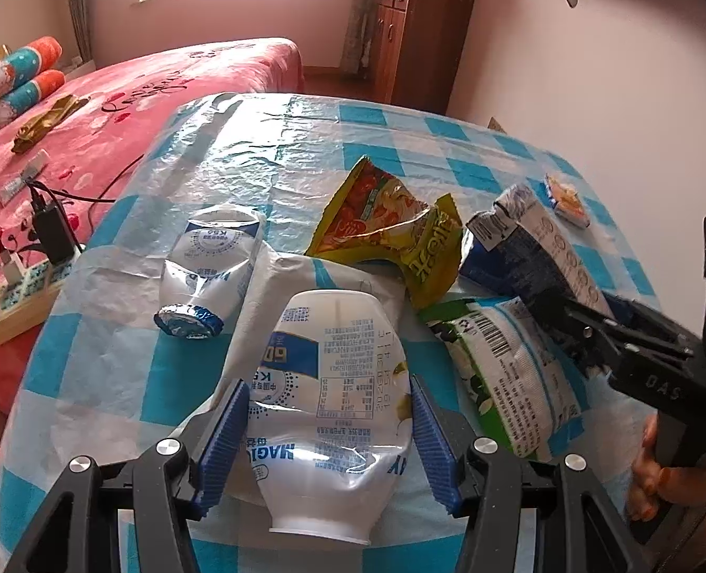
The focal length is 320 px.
### What is the distance between the crushed white bottle located at (332, 379) and the worktop located at (280, 133), measured point to point? Roughly is fine. Use a full sentence.
From the crushed white bottle located at (332, 379) to the worktop located at (280, 133) it is 29 cm.

### What depth does the camera see the point at (109, 411) at? Roughly is fine. Use a full sentence.
In camera coordinates, the point at (109, 411) has a depth of 12 cm.

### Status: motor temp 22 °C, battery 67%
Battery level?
The battery is at 67%.

### I want to know how far the point at (495, 280) is from the point at (148, 405). Roughly is fine. Use a full sentence.
The distance separating the point at (495, 280) and the point at (148, 405) is roughly 22 cm.

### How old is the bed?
Can't tell from a photo.

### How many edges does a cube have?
A cube has 12 edges.

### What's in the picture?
A black gripper with blue pads is around a white plastic bottle on a table with a blue and white checked cover, with snack wrappers and another bottle nearby and a pink bed behind.

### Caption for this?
A gripper reaches for a white bottle among wrappers on a checked tablecloth.

